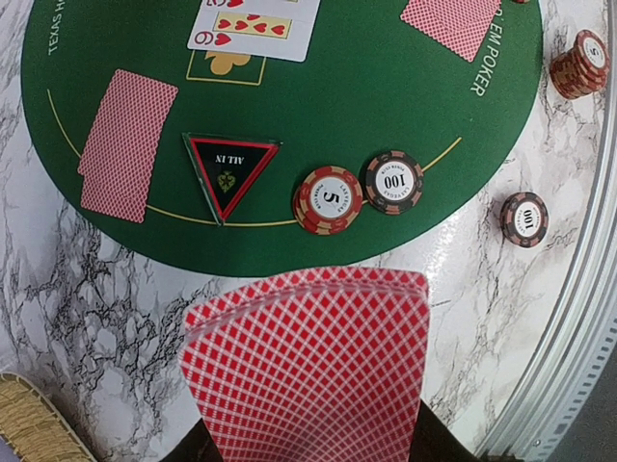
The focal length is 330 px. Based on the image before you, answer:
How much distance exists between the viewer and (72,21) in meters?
0.190

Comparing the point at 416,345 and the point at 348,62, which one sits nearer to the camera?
the point at 416,345

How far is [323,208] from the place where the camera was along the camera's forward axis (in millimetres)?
205

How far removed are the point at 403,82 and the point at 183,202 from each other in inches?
6.87

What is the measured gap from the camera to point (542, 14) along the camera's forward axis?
0.192 meters

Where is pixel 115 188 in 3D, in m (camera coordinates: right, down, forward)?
(-0.150, -0.037, 0.211)

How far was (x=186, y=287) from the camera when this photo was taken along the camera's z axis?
22.5cm

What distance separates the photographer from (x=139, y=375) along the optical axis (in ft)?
0.776

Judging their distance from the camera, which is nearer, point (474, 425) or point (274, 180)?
point (274, 180)

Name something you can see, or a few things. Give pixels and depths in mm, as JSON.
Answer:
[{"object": "card fan", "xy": [308, 366], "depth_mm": 66}]

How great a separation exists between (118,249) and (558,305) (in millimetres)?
373

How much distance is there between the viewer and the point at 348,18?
19.6 cm

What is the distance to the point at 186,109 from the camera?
20.4cm

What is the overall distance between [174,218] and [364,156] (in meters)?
0.138

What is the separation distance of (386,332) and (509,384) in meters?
0.265

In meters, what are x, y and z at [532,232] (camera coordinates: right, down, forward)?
(0.160, -0.004, 0.202)

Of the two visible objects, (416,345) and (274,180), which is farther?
(274,180)

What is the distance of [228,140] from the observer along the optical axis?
0.675 ft
